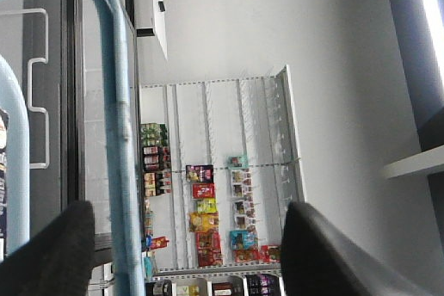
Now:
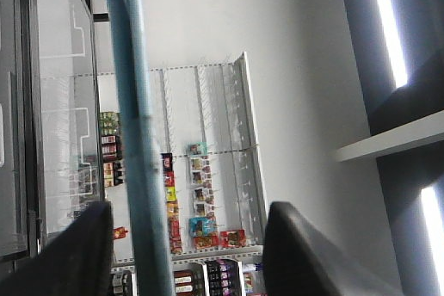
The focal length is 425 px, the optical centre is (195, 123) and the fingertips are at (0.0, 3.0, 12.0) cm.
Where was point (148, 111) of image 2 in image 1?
[122, 98]
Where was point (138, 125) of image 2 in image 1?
[116, 108]
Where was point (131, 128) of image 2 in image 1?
[111, 111]
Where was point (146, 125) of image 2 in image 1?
[121, 108]
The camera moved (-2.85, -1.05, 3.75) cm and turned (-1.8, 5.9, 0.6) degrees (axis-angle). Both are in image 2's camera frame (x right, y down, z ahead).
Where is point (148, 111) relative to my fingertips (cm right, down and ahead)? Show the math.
In image 1: (122, 98)
Lens distortion: small
With the camera's turn undone = (122, 98) rotated by (1.8, -5.9, -0.6) degrees = (75, 85)
Shift in x = 75 - 148 = -73 px
Pixels from centre = 75 - 195 = -120 px
Depth = (focal length * move right - pixels from centre * move ahead) / shift = (425 * (-2.85) - (-120) * 3.75) / (-73) = (-1211.25 - (-450)) / (-73) = -761.25 / (-73) = 10.4 cm
Right of the camera = (x - centre x) * depth / focal length = (148 - 195) * 10.4 / 425 = -1.2 cm
Down from the camera = (y - centre y) * depth / focal length = (111 - 123) * 10.4 / 425 = -0.3 cm
Offset = (right, down, depth) - fingertips = (-1.2, -0.3, 10.4) - (0.0, 3.0, 12.0) = (-1.2, -3.3, -1.6) cm
Between the fingers? no
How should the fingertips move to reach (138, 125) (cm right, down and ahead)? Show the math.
In image 1: (116, 108)
Lens distortion: small
With the camera's turn undone = (116, 108) rotated by (1.8, -5.9, -0.6) degrees = (69, 95)
Shift in x = 69 - 138 = -69 px
Pixels from centre = 69 - 195 = -126 px
Depth = (focal length * move right - pixels from centre * move ahead) / shift = (425 * (-2.85) - (-126) * 3.75) / (-69) = (-1211.25 - (-472.5)) / (-69) = -738.75 / (-69) = 10.7 cm
Right of the camera = (x - centre x) * depth / focal length = (138 - 195) * 10.7 / 425 = -1.4 cm
Down from the camera = (y - centre y) * depth / focal length = (125 - 123) * 10.7 / 425 = 0.1 cm
Offset = (right, down, depth) - fingertips = (-1.4, 0.1, 10.7) - (0.0, 3.0, 12.0) = (-1.4, -2.9, -1.3) cm
Between the fingers? no
